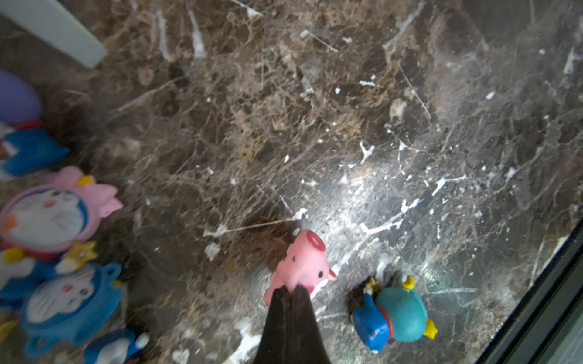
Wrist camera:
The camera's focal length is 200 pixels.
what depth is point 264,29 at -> 117 millimeters
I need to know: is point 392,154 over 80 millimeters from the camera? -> yes
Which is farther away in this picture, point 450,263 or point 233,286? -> point 450,263
